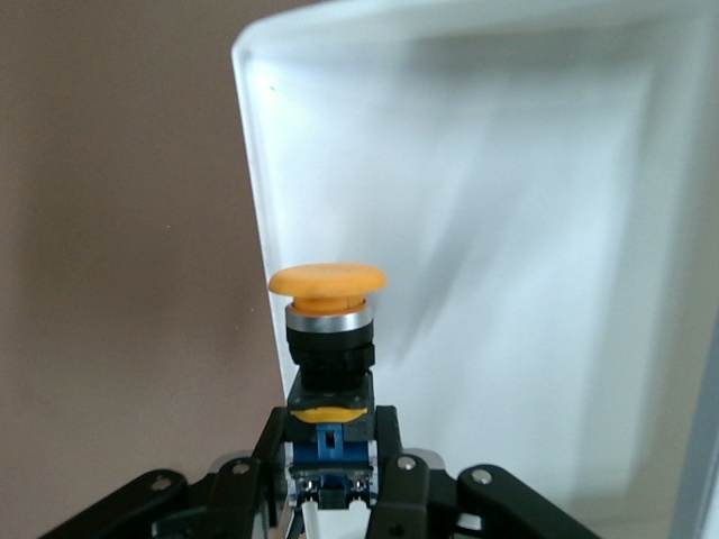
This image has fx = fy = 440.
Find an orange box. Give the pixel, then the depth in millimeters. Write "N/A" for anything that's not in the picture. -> N/A
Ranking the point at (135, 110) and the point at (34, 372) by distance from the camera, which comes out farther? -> point at (34, 372)
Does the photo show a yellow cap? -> yes
